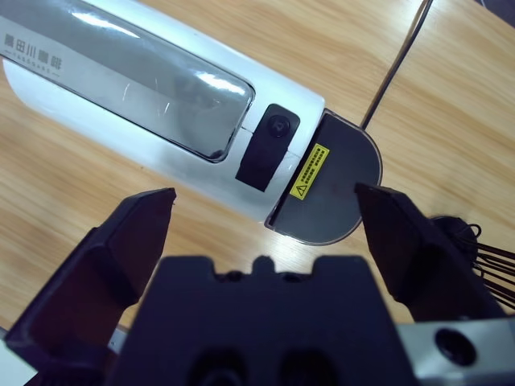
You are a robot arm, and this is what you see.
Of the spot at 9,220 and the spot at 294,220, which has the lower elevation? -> the spot at 9,220
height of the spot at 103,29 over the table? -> around 21.7 centimeters
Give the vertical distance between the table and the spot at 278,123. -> around 22.1 centimeters
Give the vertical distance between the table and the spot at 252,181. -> around 21.7 centimeters
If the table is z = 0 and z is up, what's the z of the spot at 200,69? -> around 21.6 centimeters
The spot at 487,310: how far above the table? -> around 30.4 centimeters
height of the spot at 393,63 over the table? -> around 0.0 centimeters
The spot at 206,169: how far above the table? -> around 21.3 centimeters
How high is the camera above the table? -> around 35.8 centimeters
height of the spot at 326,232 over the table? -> around 16.7 centimeters
